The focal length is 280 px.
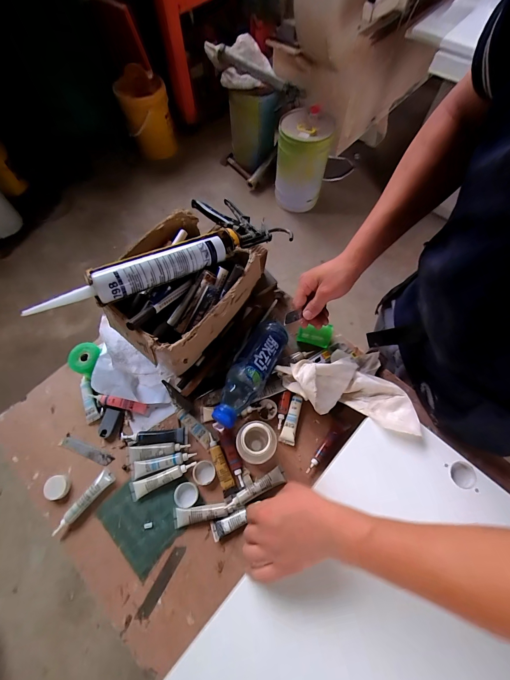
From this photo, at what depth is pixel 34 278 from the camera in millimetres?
1629

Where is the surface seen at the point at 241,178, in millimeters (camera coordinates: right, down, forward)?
(-104, -1248, 2182)

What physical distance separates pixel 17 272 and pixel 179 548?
68.96 inches

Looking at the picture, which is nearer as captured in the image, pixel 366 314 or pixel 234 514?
pixel 234 514

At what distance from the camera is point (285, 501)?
0.339m

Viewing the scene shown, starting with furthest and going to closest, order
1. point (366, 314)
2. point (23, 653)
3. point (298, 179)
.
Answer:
point (298, 179) > point (366, 314) > point (23, 653)

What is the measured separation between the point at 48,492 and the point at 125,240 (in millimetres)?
1735

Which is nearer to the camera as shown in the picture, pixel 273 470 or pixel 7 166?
pixel 273 470

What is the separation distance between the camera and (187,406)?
0.504m

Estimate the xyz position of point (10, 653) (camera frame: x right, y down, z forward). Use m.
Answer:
(-0.780, 1.000, 0.902)

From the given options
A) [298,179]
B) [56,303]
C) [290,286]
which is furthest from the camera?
[298,179]

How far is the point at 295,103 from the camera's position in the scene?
2.212m

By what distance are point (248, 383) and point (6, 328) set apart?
4.142ft

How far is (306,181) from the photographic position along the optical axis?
181.4 centimetres

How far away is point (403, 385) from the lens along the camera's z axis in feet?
1.767

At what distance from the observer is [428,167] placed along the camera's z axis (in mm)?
360

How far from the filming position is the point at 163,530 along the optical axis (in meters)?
0.433

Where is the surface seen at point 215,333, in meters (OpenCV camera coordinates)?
(-0.065, -0.011, 0.461)

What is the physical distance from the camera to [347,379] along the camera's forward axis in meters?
0.459

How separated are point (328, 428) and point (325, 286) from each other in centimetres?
24.6

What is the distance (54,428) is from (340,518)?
0.481 meters

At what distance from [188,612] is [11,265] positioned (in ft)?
6.026

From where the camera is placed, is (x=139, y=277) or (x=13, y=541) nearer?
(x=139, y=277)
